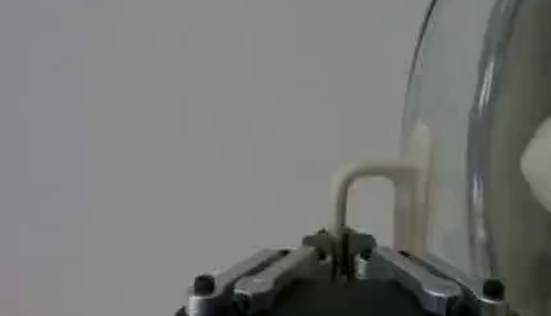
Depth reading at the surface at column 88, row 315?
54.3 centimetres
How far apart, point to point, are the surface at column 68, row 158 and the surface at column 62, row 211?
6.2 centimetres
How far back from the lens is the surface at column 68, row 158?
51.4 centimetres
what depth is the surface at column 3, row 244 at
53.4 centimetres
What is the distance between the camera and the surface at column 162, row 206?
51.7 centimetres
